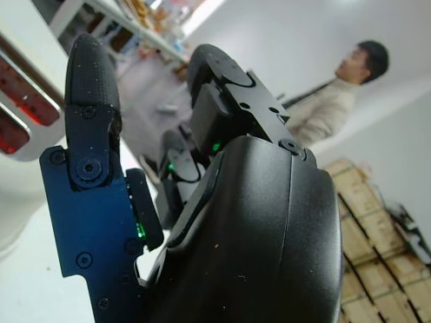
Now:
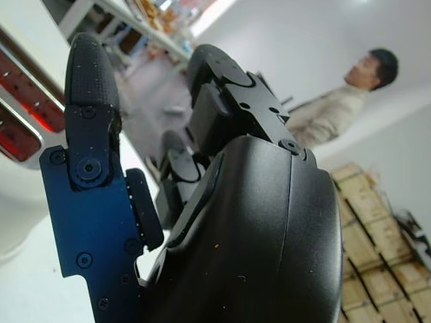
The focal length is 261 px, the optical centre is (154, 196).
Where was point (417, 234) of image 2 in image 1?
[410, 226]
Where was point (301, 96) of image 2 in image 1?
[292, 92]
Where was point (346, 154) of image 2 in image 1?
[338, 150]
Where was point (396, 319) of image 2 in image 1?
[391, 311]
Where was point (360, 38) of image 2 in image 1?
[349, 34]
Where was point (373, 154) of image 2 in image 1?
[364, 148]
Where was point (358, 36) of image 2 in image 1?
[347, 32]
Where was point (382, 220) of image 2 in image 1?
[375, 213]
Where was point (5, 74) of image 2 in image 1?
out of view
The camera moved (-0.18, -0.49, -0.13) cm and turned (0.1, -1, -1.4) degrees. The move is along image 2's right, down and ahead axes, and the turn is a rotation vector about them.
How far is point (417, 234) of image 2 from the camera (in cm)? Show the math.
In image 1: (410, 226)
Lens distortion: too large to triangulate
Depth ≈ 207.6 cm
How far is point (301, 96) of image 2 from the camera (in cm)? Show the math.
In image 1: (292, 92)
Lens distortion: small
Corrected for the turn = (292, 92) rotated by (-0.1, 1, 1.4) degrees = (300, 95)
Disparity in x = 300 - 301 = -1 px, too small to triangulate
Depth ≈ 271.5 cm
